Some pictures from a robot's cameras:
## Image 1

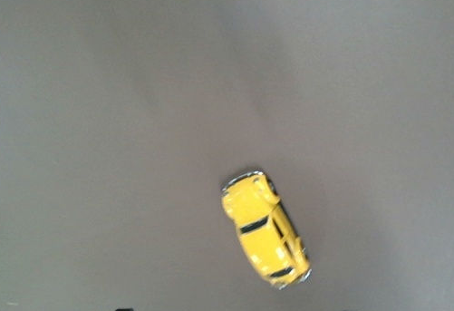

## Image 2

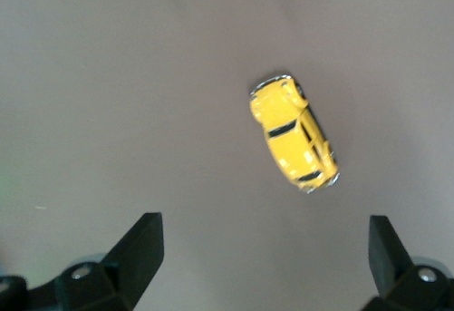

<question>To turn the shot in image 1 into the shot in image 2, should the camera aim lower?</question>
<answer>yes</answer>
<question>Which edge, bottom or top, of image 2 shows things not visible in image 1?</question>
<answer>bottom</answer>
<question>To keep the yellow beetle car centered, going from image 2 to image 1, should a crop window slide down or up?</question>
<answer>down</answer>
